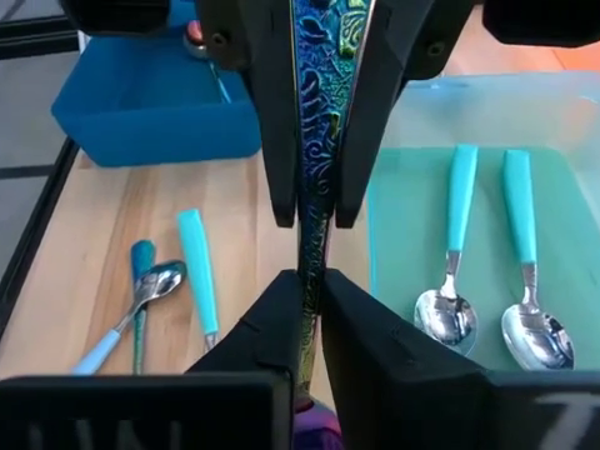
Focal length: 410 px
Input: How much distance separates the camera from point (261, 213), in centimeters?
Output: 33.4 cm
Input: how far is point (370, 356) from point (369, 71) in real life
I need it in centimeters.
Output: 5.7 cm
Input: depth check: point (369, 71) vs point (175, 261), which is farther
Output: Point (175, 261)
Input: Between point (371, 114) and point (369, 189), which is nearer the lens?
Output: Point (371, 114)
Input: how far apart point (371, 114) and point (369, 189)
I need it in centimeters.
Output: 26.0 cm
